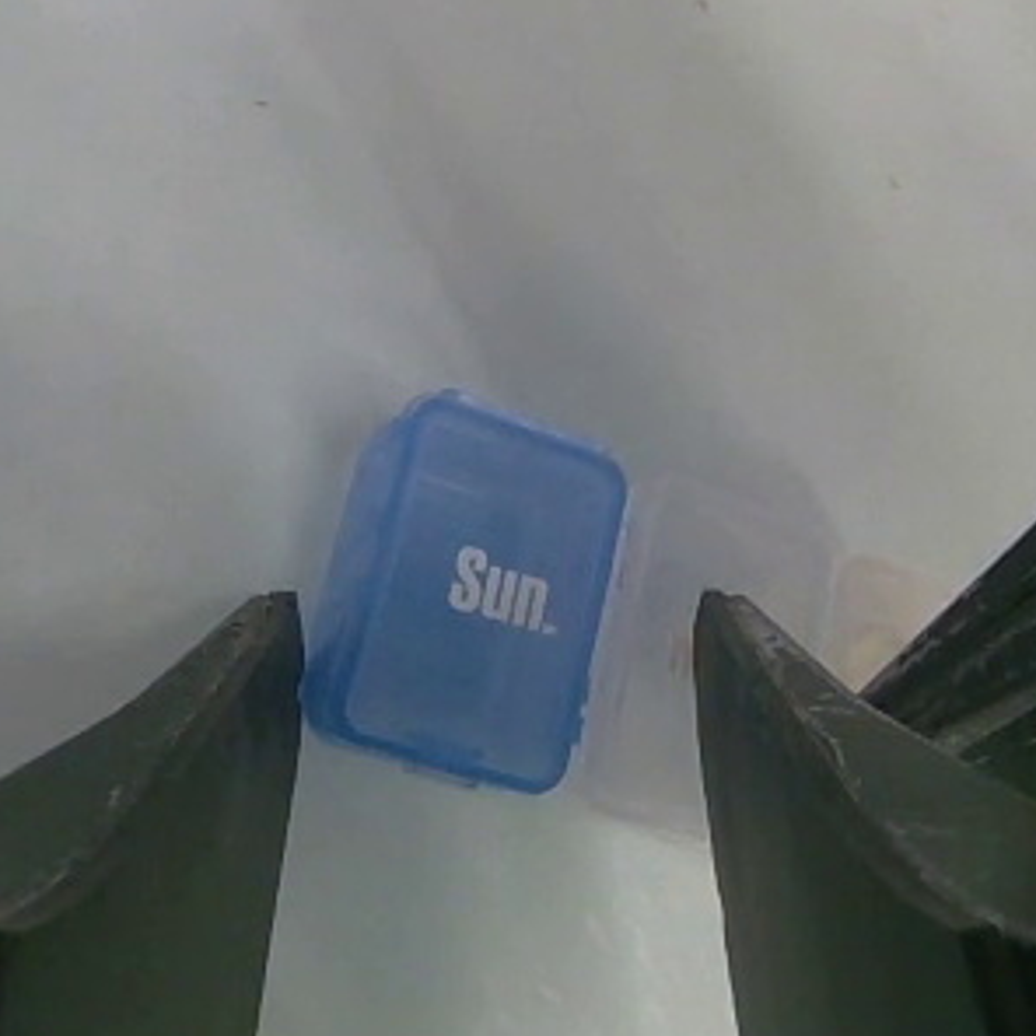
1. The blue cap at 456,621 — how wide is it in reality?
about 3 centimeters
